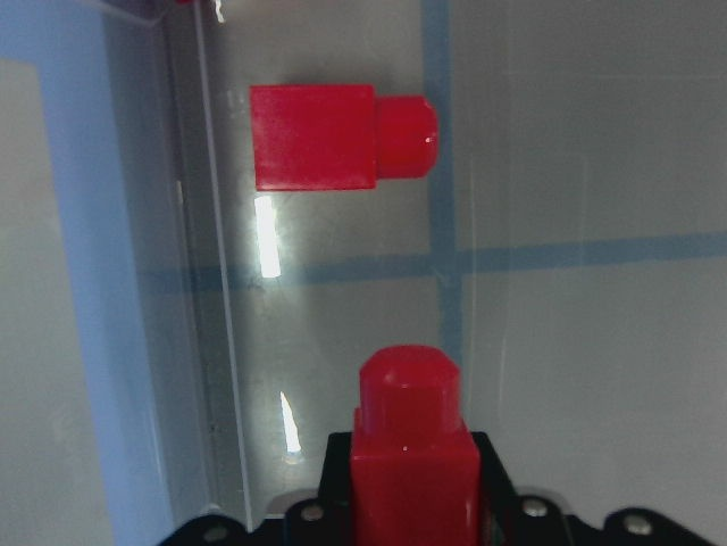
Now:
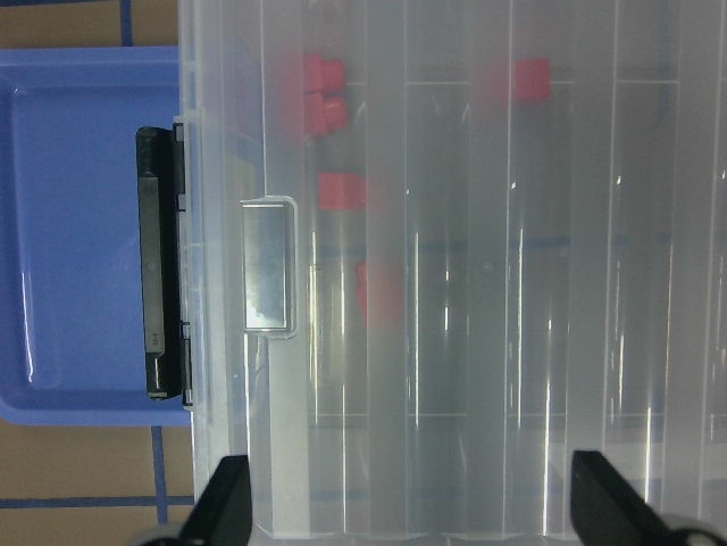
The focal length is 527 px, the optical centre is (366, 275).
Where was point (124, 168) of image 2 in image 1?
out of view
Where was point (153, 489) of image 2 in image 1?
out of view
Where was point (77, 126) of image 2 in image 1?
out of view
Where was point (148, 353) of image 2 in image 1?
out of view
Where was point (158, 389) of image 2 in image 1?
out of view
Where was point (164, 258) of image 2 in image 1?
out of view
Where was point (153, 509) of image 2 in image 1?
out of view
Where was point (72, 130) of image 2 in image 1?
out of view
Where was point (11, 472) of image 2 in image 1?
out of view
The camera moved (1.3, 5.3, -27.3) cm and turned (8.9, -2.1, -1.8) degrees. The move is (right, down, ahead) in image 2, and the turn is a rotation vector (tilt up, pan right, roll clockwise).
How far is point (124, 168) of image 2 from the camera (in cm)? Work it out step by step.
In image 1: out of view, so can't triangulate
Depth ~ 47.6 cm
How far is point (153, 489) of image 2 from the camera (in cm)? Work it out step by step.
In image 1: out of view, so can't triangulate
Depth ~ 50.2 cm
